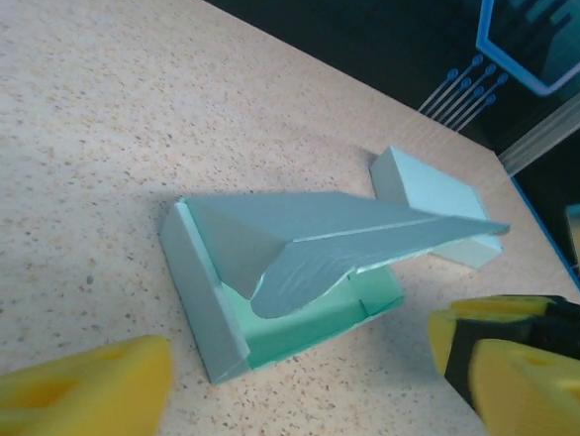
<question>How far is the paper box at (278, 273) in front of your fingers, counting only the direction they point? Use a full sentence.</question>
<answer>Along where the gripper points, the separation between its tips and the paper box at (278, 273) is 2 in.</answer>
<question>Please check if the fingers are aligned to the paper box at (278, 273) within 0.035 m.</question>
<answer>Yes.</answer>
